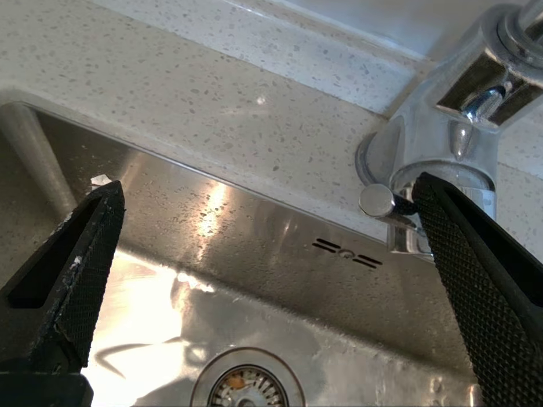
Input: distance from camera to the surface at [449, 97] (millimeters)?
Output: 182 millimetres
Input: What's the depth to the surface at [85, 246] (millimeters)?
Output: 86 millimetres
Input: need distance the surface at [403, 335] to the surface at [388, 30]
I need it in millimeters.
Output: 277 millimetres
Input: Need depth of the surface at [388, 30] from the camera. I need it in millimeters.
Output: 249 millimetres
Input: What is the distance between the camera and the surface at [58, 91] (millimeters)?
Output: 234 millimetres
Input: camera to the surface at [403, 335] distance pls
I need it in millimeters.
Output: 377 millimetres
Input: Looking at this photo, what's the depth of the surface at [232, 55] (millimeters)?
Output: 280 millimetres
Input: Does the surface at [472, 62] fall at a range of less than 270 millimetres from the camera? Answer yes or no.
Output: yes
